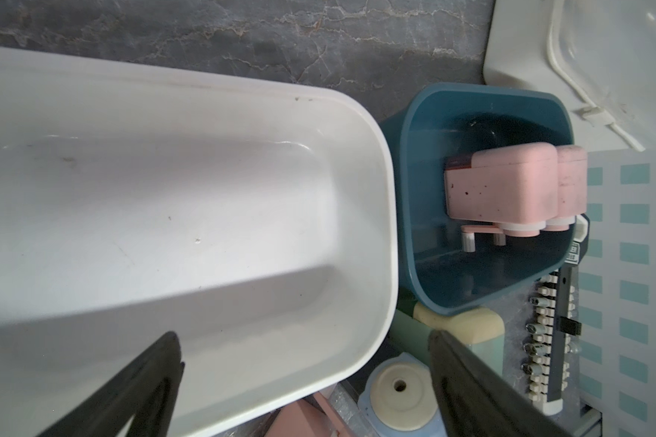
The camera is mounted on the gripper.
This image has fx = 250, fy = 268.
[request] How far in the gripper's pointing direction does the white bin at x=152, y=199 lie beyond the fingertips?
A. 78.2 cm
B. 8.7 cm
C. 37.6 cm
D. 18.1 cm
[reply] B.
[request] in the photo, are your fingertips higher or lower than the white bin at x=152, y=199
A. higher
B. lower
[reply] B.
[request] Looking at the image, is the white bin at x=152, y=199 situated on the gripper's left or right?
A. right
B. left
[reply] B.
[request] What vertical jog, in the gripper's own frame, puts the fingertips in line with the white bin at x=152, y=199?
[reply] Up: 1.7 cm.
